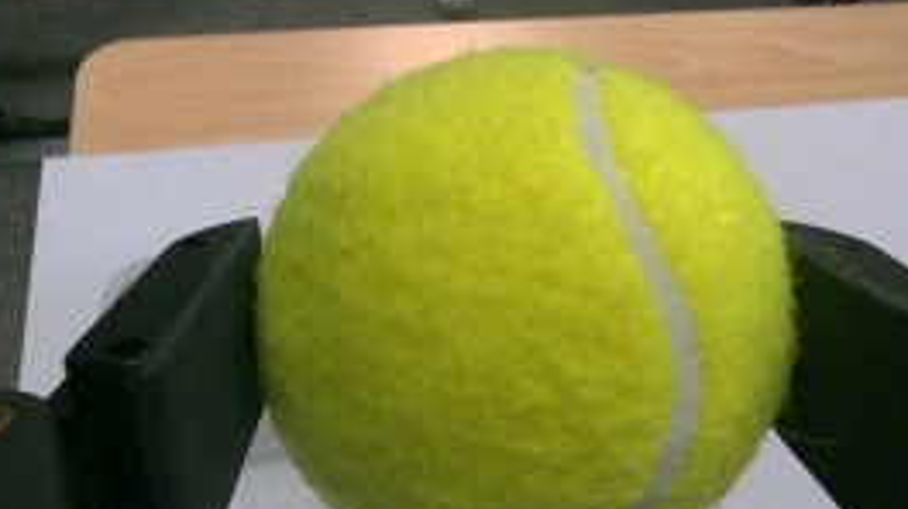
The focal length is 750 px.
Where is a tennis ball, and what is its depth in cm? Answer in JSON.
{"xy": [527, 297], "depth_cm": 7.7}
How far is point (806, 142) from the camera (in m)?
0.326
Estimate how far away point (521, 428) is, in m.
0.080
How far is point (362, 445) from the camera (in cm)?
8.6
